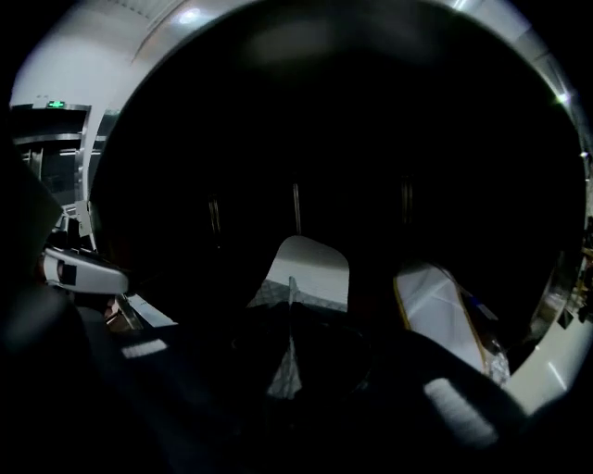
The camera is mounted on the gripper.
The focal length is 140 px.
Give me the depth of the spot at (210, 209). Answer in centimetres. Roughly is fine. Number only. 53
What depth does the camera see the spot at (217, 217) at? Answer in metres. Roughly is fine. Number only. 0.54
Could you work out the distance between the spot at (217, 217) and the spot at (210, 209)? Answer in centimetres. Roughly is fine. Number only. 4
